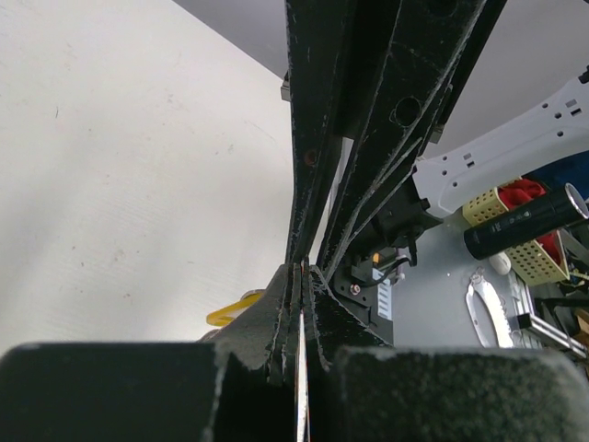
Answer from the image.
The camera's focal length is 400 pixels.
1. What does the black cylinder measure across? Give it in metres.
About 0.067 m across.
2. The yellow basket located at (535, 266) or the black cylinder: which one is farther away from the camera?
The yellow basket, by depth.
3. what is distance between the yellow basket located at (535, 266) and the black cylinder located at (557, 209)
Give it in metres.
The distance is about 0.236 m.
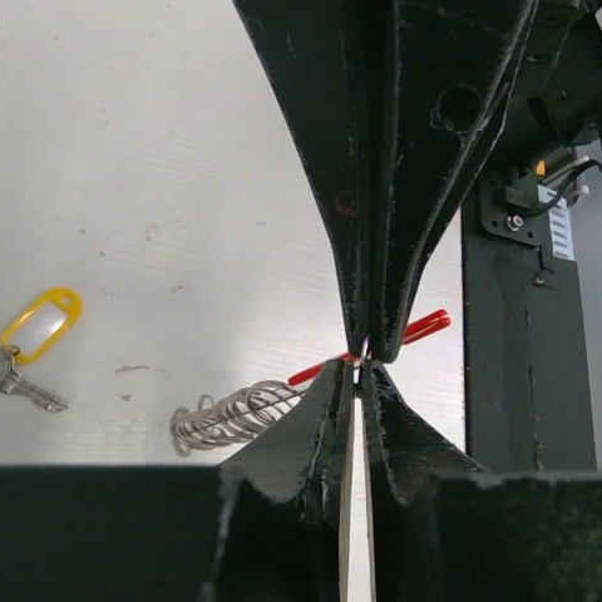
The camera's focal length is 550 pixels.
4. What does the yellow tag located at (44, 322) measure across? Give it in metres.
About 0.022 m across.
